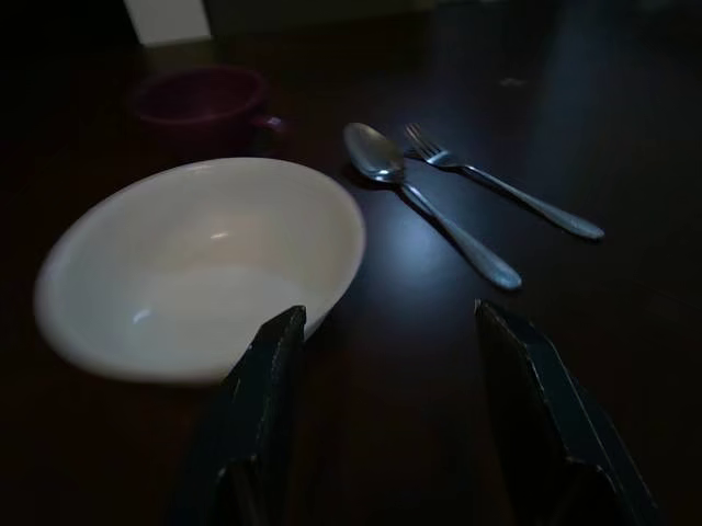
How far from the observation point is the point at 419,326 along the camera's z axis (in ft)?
0.750

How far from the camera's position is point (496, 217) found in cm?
28.8

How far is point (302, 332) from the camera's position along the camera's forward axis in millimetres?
105

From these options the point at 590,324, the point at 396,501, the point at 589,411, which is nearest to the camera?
the point at 589,411

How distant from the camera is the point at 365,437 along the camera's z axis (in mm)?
186

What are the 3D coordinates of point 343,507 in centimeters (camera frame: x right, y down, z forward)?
(-0.4, 9.3, 16.7)

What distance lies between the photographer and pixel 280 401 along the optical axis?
0.258 ft

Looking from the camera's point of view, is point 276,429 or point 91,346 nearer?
point 276,429

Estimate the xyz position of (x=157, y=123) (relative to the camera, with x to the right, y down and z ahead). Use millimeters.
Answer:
(-128, -90, 290)

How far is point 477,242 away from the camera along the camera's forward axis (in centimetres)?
26.8

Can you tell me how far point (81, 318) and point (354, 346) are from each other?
0.399ft

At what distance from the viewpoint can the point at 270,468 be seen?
6.9cm

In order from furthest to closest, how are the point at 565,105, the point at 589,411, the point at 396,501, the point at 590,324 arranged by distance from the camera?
the point at 565,105 → the point at 590,324 → the point at 396,501 → the point at 589,411

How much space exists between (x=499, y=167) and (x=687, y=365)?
0.177 metres

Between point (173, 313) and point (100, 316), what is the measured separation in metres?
0.036

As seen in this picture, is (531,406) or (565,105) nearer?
(531,406)

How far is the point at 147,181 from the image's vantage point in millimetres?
259

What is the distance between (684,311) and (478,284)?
0.341 ft

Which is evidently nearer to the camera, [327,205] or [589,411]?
[589,411]

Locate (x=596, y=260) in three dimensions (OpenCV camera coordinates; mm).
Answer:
(139, -1, 256)

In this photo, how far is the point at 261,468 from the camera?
6.5 cm

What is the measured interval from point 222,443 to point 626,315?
227 millimetres

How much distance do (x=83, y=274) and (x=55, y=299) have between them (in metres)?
0.027
